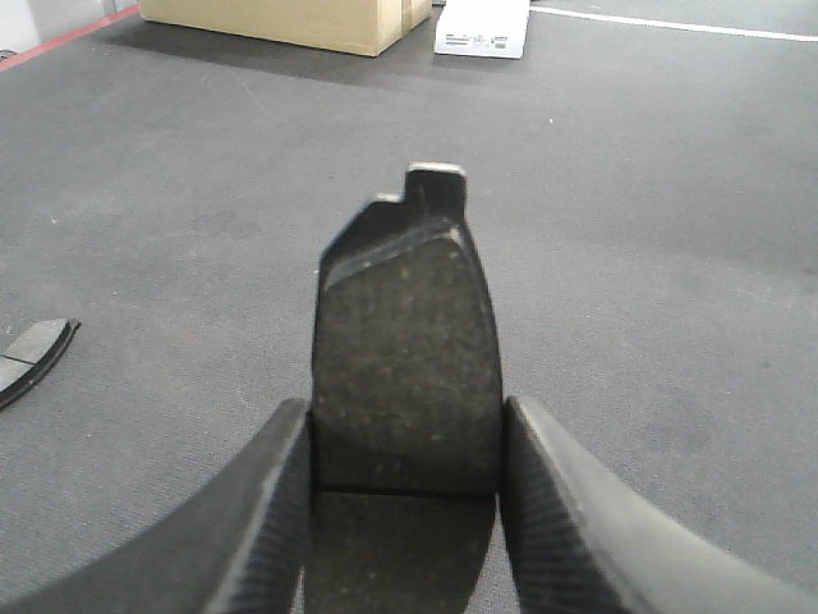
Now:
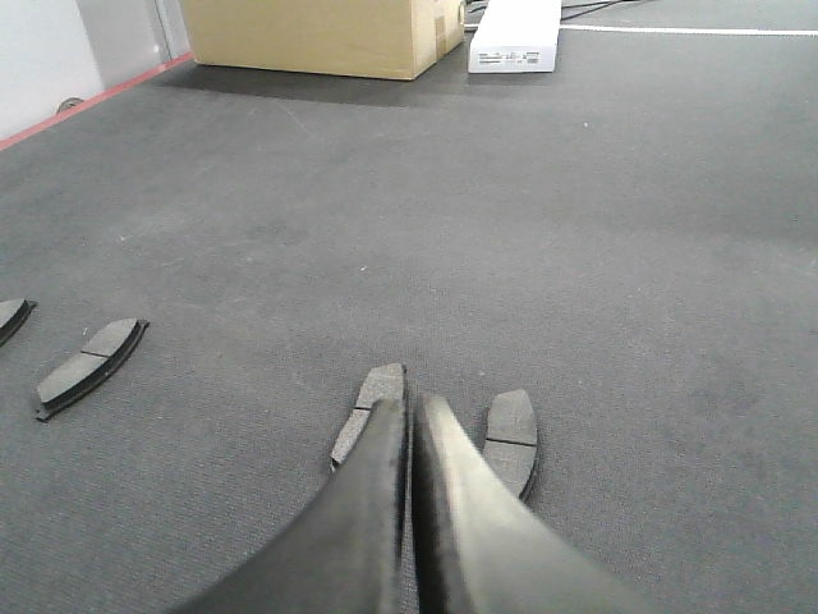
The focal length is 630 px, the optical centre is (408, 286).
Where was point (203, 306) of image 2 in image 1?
[141, 306]
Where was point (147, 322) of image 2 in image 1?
[78, 323]
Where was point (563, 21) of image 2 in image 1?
[532, 2]
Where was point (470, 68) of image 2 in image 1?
[437, 48]
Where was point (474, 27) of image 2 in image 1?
[442, 1]
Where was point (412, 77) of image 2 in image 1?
[375, 53]
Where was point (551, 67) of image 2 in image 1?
[519, 53]
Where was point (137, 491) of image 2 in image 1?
[61, 522]
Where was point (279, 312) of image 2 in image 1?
[224, 317]
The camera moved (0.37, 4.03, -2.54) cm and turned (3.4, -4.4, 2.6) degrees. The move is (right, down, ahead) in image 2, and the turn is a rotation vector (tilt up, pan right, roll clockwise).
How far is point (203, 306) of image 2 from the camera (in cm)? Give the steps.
Match in image 1: (141, 306)
Lens distortion: small
Corrected for the turn = (141, 306) rotated by (-3.4, 4.4, -2.6) degrees = (197, 353)
Shift in y = 353 - 306 = 47 px
Pixels from centre = 353 - 286 = 67 px
Depth = (focal length * move down - pixels from centre * move ahead) / shift = (630 * 4.03 - 67 * (-2.54)) / 47 = (2538.9 - (-170.18)) / 47 = 2709.08 / 47 = 57.6 cm
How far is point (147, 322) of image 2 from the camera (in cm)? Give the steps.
Match in image 1: (78, 323)
Lens distortion: small
Corrected for the turn = (78, 323) rotated by (-3.4, 4.4, -2.6) degrees = (138, 372)
Shift in y = 372 - 322 = 50 px
Pixels from centre = 372 - 286 = 86 px
Depth = (focal length * move down - pixels from centre * move ahead) / shift = (630 * 4.03 - 86 * (-2.54)) / 50 = (2538.9 - (-218.44)) / 50 = 2757.34 / 50 = 55.1 cm
